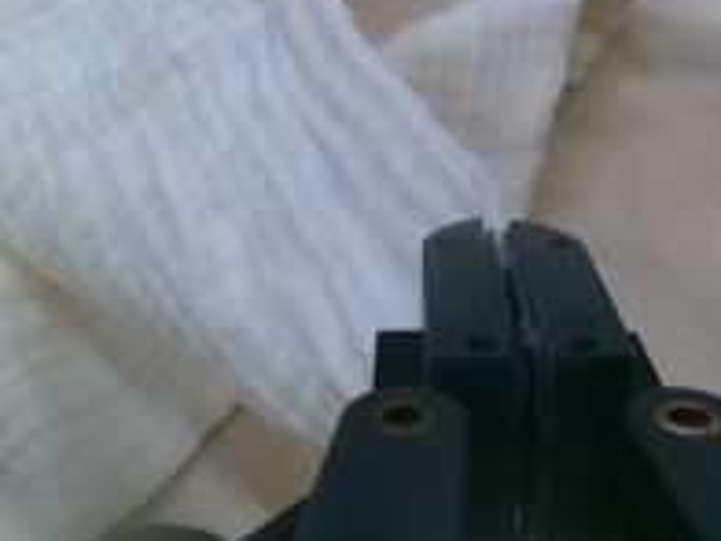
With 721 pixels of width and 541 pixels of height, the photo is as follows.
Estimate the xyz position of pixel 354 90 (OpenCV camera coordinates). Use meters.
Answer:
(-0.001, -0.038, 0.168)

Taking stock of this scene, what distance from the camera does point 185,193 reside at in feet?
0.570

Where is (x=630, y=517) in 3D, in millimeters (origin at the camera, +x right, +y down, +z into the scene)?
(25, 23, 73)

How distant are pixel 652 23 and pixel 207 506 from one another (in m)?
0.192

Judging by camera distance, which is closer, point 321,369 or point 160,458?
point 321,369

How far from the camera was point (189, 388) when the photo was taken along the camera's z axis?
19.6 centimetres

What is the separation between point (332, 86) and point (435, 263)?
8.4cm

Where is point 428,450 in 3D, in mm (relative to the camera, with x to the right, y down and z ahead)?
(6, 15, 67)

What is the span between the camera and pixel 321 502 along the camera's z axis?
6.2 centimetres

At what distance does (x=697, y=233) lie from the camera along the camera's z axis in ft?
0.631

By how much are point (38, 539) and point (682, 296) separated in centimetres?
15.7

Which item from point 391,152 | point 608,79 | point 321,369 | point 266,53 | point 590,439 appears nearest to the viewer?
point 590,439

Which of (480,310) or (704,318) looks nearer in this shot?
(480,310)

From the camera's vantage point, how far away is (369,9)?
289 mm

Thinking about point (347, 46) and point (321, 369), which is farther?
point (347, 46)

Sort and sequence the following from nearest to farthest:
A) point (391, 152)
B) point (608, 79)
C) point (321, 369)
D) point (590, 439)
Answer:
point (590, 439) < point (321, 369) < point (391, 152) < point (608, 79)

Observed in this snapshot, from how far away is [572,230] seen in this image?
20.4 cm

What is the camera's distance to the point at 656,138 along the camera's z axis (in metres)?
0.215

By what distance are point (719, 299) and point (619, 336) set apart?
11.6cm

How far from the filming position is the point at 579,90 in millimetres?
234

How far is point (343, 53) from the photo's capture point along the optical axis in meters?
0.172

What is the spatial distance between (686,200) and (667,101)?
0.038 meters

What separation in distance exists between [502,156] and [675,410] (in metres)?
0.143
